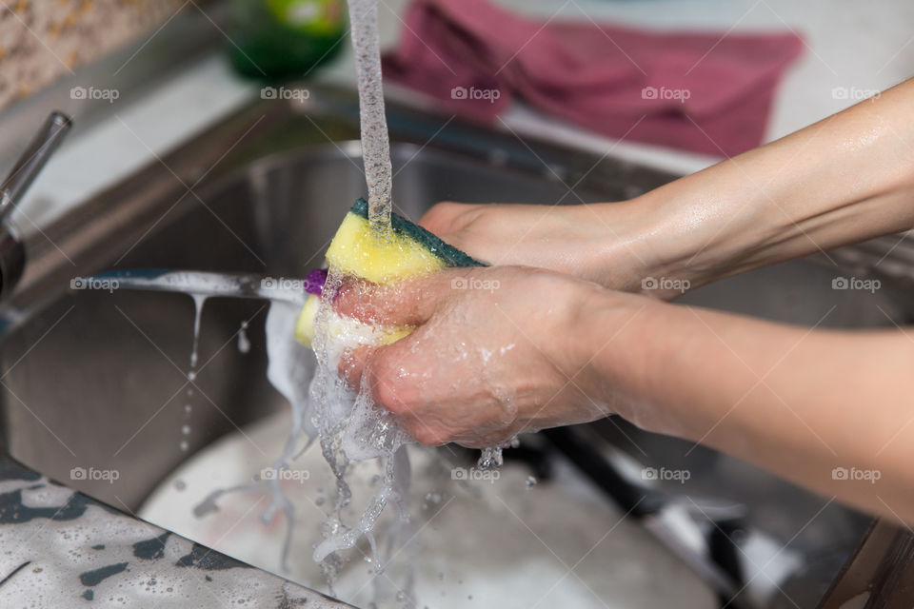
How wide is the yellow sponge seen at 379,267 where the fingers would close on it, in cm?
6.3 centimeters
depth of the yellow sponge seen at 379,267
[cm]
47.1 centimeters
